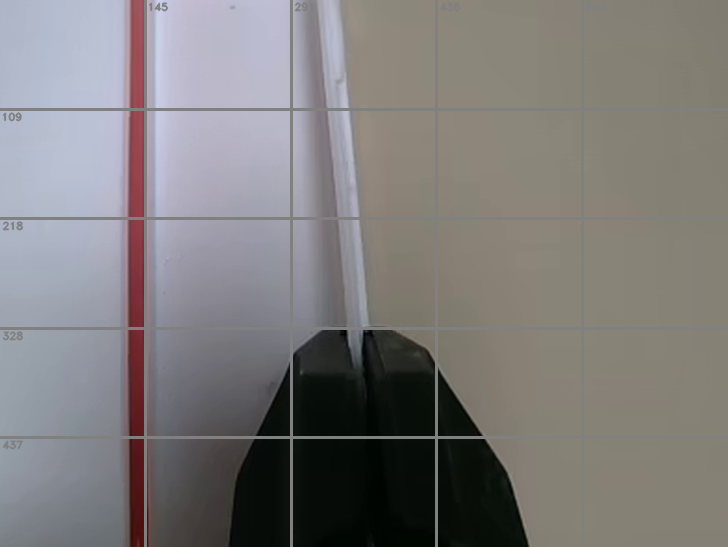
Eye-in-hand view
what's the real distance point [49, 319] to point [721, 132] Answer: Around 13.0 cm.
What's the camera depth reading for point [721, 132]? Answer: Around 14.3 cm.
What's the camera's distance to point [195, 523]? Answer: Around 11.7 cm.
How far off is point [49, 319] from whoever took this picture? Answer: Around 13.1 cm.
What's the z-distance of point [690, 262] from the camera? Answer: Around 13.3 cm.
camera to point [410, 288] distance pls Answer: Around 12.8 cm.
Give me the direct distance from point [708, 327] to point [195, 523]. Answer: Around 9.3 cm.
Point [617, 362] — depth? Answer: Around 12.6 cm.
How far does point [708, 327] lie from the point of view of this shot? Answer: Around 12.9 cm.
